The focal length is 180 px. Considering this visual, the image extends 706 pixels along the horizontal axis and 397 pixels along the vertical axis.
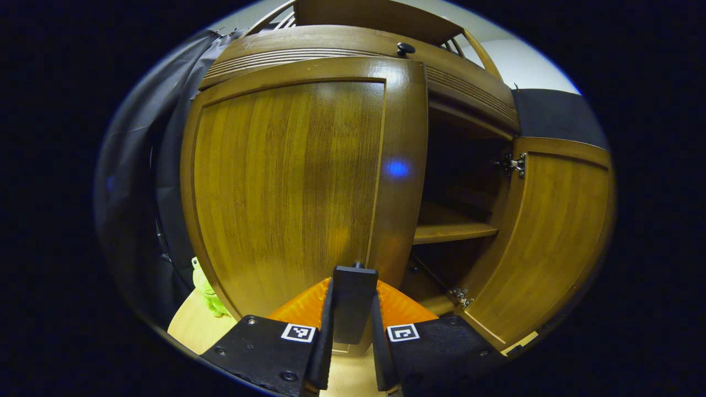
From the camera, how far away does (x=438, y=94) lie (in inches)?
6.65

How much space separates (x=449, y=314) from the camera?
0.347 metres

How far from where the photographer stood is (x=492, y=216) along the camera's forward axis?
294 millimetres

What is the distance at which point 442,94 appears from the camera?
0.169 metres

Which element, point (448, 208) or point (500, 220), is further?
point (448, 208)

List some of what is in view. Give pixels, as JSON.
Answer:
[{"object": "handle", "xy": [354, 298]}]

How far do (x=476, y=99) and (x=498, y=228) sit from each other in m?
0.286

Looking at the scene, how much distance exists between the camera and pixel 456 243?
1.367 ft

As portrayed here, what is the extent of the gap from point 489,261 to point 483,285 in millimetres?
73

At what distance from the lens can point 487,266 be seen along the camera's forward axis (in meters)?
0.284

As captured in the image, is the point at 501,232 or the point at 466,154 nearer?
the point at 501,232

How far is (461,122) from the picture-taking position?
0.721 feet

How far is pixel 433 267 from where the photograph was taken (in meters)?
0.511

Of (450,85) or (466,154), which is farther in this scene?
(466,154)

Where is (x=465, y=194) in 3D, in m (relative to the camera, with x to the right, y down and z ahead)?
(0.300, -0.018, 0.396)

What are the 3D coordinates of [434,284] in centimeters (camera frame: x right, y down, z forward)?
(27.0, 30.8, 46.8)

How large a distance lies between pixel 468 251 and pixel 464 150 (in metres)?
0.300

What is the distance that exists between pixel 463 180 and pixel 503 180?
0.474 ft
